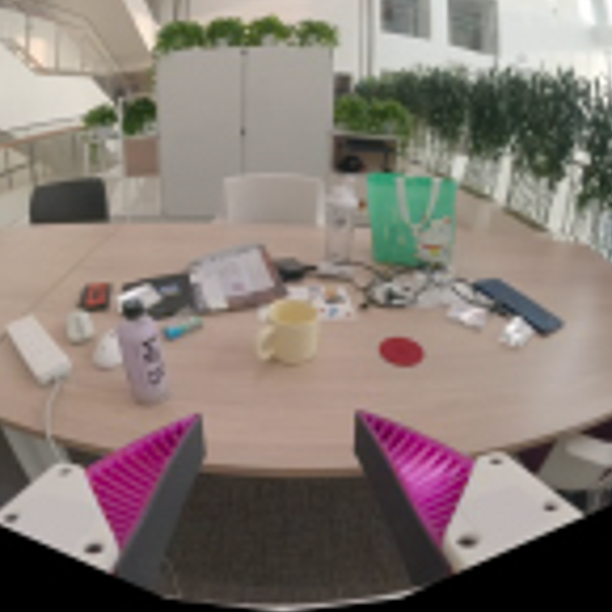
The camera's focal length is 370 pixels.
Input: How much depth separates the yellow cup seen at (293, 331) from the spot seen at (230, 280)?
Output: 0.26 meters.
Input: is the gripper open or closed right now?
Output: Open, nothing held
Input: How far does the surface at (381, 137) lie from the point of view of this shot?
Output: 3.21 meters.
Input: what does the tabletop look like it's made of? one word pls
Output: Wood
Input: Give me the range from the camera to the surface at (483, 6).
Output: 4.65 meters.
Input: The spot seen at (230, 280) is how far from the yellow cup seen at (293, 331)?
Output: 0.33 meters.
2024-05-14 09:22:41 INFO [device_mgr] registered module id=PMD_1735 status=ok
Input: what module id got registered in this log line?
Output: The registered module id is PMD_1735.
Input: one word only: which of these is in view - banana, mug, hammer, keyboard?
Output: Mug
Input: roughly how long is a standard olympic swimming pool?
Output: An Olympic swimming pool is 50 metres long.
